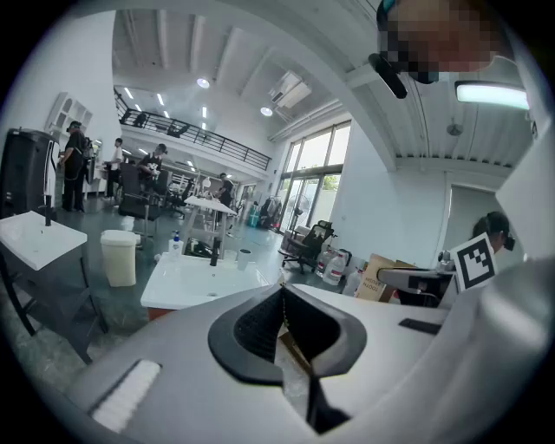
Operator: Give the depth of point x=196, y=240 relative to the camera. In m, please. A rough figure will do. Number only.
Robot: 1.5
Operator: How far away does the dark faucet at x=214, y=253 sit from the point where this was shot? In m, please. A rough figure will do. Number only.
Robot: 0.7
Operator: Please compare point x=386, y=174 and point x=174, y=120 and say which is nearer to the camera.
Robot: point x=386, y=174
